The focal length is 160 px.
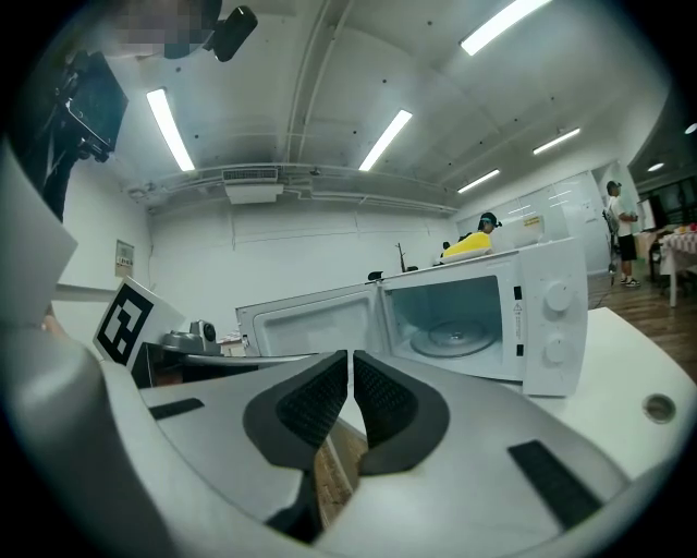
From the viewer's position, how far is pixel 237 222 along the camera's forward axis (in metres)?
2.863

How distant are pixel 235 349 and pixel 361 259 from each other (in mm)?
2973

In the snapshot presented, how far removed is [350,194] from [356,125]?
1336 mm

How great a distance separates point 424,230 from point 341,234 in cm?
260.5

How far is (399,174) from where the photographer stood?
12.479 feet

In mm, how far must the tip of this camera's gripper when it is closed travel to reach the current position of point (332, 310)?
287

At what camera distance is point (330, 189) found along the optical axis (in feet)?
10.557

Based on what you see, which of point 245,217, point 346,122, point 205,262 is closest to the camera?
point 346,122

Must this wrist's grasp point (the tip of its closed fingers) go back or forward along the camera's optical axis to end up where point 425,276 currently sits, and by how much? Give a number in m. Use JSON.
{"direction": "forward", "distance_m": 0.237}

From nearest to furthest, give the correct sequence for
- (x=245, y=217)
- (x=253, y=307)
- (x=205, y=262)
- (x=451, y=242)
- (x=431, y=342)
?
(x=253, y=307)
(x=431, y=342)
(x=205, y=262)
(x=245, y=217)
(x=451, y=242)

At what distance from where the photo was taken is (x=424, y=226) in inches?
180.44

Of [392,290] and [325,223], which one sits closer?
[392,290]

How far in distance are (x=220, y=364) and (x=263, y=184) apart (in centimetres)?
325.8

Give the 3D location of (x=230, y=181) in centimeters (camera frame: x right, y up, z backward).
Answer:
(-202.8, 158.7, -219.6)

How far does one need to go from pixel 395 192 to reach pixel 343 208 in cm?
147.5

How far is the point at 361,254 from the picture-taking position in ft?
12.135

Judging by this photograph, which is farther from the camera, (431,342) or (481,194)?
(481,194)

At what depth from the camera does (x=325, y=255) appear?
341.1cm

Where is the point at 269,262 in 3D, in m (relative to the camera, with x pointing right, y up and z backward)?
(-1.573, 0.257, -3.011)

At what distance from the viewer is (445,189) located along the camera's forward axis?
423.3cm

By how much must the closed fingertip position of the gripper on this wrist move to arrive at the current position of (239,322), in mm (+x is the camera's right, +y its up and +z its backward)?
(-212, -39, -176)

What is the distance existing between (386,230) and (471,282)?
3.791 m

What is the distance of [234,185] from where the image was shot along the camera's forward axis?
2290mm

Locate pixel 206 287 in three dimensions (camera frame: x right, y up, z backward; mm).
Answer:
(-2695, -223, -2503)

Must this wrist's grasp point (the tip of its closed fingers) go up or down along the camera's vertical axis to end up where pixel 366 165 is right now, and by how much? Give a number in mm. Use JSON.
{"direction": "up", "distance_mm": 1867}

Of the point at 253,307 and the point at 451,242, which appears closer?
the point at 253,307

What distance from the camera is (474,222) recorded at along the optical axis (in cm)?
434.2
